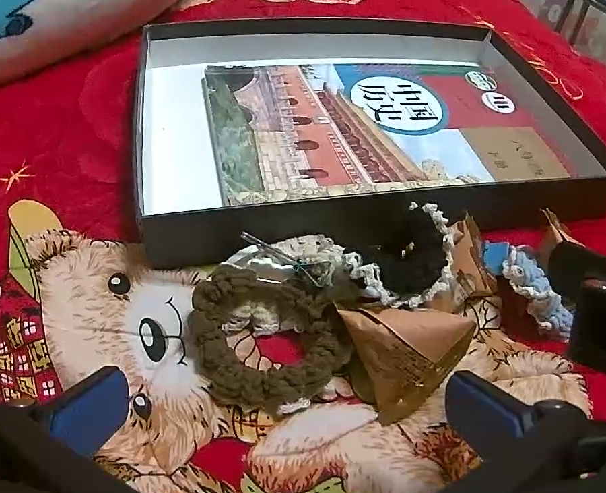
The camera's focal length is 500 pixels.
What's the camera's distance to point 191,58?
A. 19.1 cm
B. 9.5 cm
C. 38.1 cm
C.
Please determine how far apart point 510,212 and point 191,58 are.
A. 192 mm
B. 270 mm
B.
